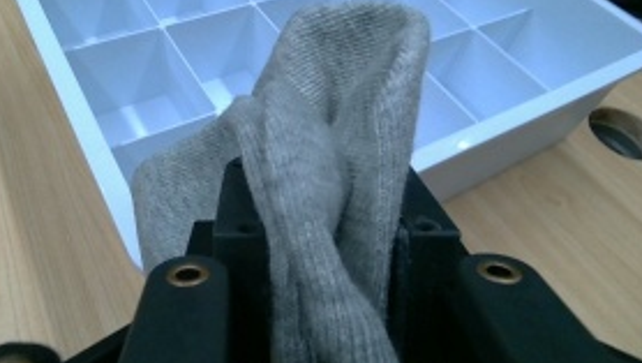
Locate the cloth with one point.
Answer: (338, 169)
